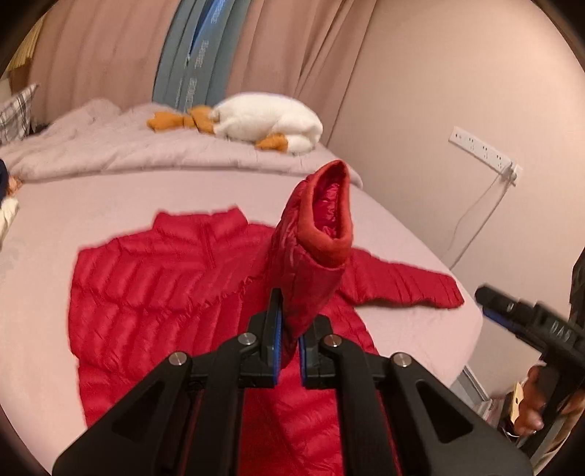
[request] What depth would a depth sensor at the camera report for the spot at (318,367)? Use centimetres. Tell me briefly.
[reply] Approximately 7.0 cm.
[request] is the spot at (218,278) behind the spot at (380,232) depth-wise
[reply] no
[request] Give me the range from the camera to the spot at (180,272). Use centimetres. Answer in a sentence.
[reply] It's 30.5 cm away.
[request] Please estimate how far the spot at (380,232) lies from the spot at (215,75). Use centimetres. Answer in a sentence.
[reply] It's about 125.3 cm.
